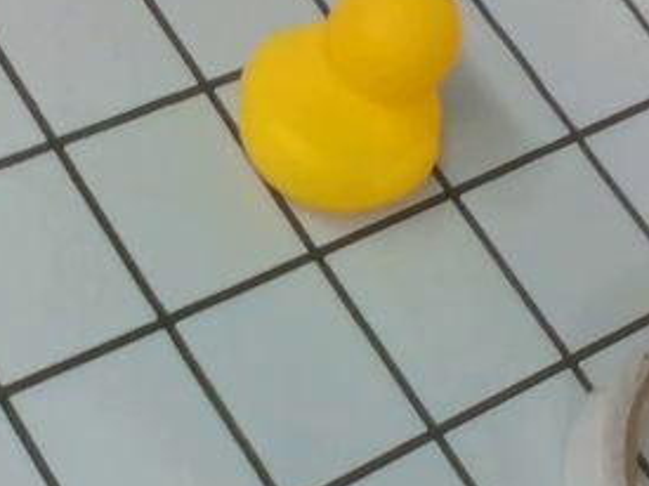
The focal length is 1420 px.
[request] Checking: how far is the surface at (341, 232) from my camera right now, in centimeters? Roughly is fine.
[reply] 33 centimeters
[request] Give the 3D distance separating the duck @ (350, 90) and the surface at (81, 41). In centimeters, please. Roughly is fine.
[reply] 7 centimeters
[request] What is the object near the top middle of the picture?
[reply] A rubber duck
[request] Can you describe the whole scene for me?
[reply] A smooth yellow toy duck, seen from above, sits on a pale surface marked with a grid of dark lines. Part of a round, whitish object with a brownish inner edge shows in the lower right corner. The rest of the surface in view is empty.
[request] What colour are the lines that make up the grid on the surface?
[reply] The grid lines are dark grey, almost black.
[request] Tell me the distance from the camera to the duck @ (350, 90). In centimeters, please. Roughly is fine.
[reply] 31 centimeters
